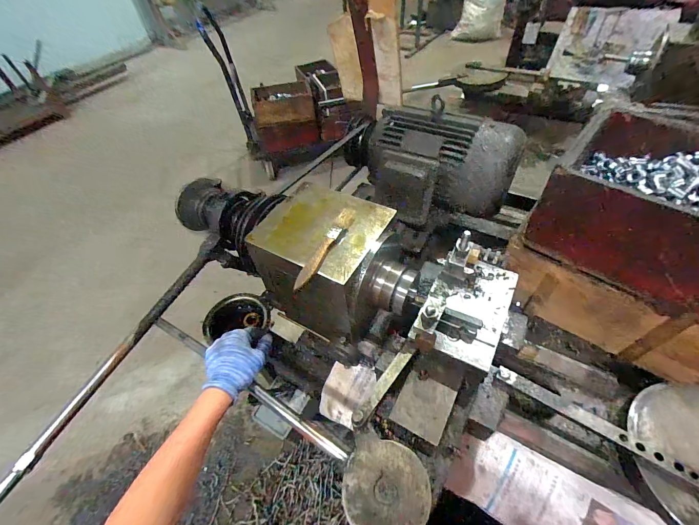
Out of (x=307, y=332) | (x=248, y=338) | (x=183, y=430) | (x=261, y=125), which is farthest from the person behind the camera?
(x=261, y=125)

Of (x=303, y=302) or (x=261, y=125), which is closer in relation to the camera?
(x=303, y=302)

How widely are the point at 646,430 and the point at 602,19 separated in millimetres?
2632

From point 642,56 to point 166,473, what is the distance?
1424mm

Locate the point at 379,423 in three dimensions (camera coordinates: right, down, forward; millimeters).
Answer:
(40, 213, 420)

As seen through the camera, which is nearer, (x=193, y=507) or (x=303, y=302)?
(x=303, y=302)

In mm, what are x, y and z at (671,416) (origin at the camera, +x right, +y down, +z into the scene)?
(417, 199, 412)

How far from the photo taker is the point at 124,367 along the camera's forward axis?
1.206 metres

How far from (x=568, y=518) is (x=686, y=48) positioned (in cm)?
112.4

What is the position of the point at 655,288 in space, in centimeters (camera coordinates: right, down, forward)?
(45.3, 3.8, 47.1)

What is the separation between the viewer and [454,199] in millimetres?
663

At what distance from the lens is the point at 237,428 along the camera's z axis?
1.283m

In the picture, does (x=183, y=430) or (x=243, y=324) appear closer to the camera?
(x=183, y=430)

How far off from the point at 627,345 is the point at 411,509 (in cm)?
48.5

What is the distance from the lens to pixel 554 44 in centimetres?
217.9

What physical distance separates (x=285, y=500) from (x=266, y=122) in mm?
2124

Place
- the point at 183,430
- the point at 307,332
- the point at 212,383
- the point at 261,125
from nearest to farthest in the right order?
1. the point at 183,430
2. the point at 212,383
3. the point at 307,332
4. the point at 261,125

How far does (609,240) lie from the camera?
479mm

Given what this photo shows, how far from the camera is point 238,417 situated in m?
1.313

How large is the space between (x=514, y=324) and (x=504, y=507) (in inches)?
10.59

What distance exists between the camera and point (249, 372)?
467mm

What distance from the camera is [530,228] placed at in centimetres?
55.1

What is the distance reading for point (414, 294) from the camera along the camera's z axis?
0.460m
